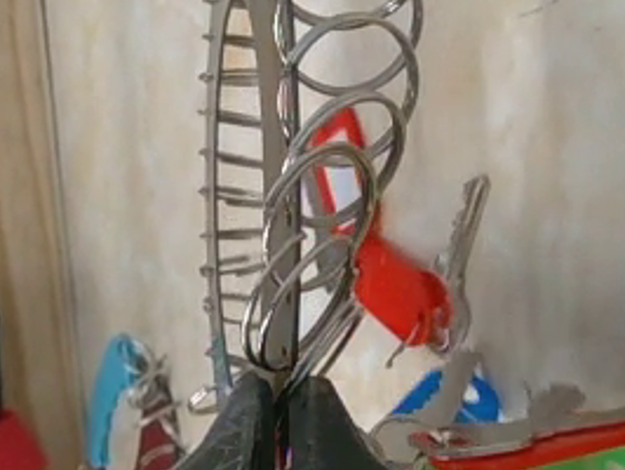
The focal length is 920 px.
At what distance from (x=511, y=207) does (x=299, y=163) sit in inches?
4.51

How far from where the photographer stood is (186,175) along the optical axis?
1.363ft

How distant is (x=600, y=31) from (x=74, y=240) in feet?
1.49

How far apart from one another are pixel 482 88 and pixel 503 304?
0.181 feet

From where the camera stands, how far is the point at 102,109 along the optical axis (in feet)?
1.72

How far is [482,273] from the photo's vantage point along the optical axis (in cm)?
23.9

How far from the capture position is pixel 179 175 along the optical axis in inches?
16.71

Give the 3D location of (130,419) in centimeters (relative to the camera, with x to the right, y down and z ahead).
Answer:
(-10.2, 10.4, 51.3)

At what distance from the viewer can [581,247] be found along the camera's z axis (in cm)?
20.9

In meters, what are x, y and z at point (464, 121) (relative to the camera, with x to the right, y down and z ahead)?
(0.040, -0.030, 0.242)

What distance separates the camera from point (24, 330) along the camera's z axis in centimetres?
59.1

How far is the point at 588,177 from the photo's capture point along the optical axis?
205mm

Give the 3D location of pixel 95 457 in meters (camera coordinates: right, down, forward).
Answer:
(-0.137, 0.140, 0.576)

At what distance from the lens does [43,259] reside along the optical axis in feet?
1.97

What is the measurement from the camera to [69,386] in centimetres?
60.1

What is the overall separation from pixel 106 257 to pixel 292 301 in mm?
414
